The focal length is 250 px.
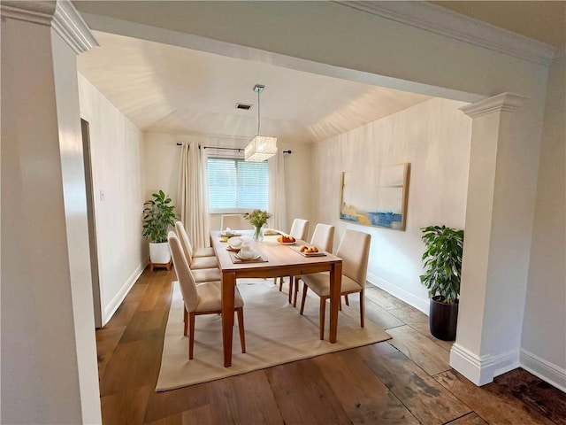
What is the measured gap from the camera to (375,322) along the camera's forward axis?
254 centimetres

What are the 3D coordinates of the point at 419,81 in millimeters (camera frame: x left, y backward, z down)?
(-789, -1424, -754)

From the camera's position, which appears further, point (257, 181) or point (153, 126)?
point (257, 181)

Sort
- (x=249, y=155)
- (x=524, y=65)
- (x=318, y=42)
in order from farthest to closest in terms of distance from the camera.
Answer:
(x=249, y=155) > (x=524, y=65) > (x=318, y=42)

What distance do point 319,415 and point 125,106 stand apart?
3.70 m

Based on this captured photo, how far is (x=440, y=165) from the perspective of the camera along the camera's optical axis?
8.61ft

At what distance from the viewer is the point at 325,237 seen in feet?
10.3

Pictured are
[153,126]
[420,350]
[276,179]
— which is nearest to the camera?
[420,350]

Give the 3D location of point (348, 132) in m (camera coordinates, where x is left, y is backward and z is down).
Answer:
(-1.08, -4.08, -1.33)

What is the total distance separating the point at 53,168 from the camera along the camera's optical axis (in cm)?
90

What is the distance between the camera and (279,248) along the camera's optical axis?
2.61 meters

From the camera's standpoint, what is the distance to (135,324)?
2.42 m

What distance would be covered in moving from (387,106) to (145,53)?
2.69 metres

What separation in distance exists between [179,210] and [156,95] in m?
2.06

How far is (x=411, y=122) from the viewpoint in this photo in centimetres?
295

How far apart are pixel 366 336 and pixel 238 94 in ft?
10.1

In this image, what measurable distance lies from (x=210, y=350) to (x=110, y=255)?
1.61m

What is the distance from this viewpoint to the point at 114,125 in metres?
2.94

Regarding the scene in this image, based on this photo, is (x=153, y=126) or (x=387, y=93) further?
(x=153, y=126)

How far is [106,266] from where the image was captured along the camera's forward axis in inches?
102

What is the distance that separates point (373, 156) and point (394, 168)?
0.47m

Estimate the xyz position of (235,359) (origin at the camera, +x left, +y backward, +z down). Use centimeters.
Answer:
(37, -194, 115)

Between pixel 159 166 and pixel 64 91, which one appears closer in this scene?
pixel 64 91
